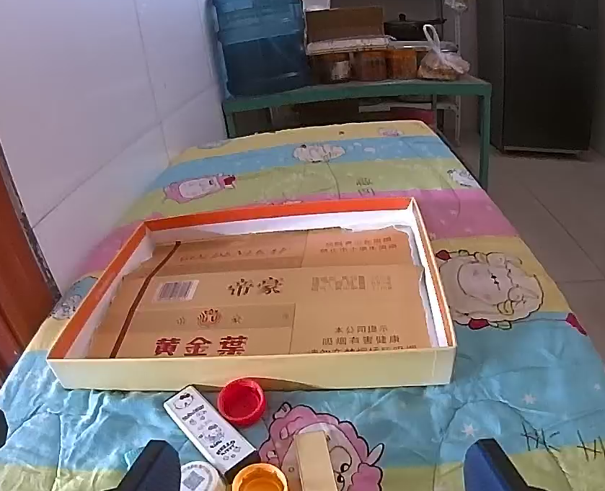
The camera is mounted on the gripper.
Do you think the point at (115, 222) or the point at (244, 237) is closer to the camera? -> the point at (244, 237)
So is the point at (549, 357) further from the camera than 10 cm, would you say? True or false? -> true
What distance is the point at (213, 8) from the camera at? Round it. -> around 125 cm
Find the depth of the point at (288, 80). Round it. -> around 130 cm
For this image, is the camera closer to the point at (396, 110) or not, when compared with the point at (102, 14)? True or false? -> false
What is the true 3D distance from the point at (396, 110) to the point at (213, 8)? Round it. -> around 102 cm
